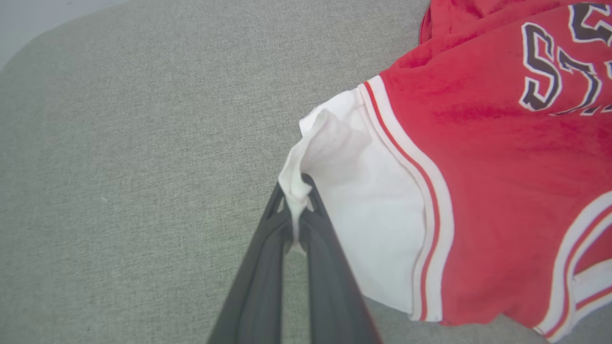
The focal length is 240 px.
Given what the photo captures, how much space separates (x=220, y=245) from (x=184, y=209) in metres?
0.04

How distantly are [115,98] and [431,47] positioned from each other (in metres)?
0.27

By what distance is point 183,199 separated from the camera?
0.536 feet

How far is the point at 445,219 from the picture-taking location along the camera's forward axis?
13.9 cm

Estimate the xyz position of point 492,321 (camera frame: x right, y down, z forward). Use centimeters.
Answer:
(11.3, 9.4, 13.2)

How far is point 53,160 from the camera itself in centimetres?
18.8

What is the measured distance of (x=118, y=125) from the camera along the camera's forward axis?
193 millimetres

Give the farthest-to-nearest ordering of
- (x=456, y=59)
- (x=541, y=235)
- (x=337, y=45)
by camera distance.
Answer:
(x=337, y=45) → (x=456, y=59) → (x=541, y=235)

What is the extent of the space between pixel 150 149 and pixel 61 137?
95 mm

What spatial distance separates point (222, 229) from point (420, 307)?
0.425ft

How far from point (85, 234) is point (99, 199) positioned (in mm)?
26

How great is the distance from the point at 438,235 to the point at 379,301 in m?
0.05

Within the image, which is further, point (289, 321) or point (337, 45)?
point (337, 45)

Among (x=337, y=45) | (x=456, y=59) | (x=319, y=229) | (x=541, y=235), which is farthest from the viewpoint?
(x=337, y=45)

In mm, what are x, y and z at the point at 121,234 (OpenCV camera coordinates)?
(-127, 49, 159)

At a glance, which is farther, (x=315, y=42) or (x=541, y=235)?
(x=315, y=42)

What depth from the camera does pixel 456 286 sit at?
0.13 metres

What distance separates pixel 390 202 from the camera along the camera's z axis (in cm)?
14.7

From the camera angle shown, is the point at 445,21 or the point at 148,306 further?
the point at 445,21

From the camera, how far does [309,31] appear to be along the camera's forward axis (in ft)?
0.71

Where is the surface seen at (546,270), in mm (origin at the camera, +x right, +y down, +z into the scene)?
(140, 62, 126)

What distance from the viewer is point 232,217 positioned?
0.16 metres

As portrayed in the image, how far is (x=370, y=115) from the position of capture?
0.17 metres
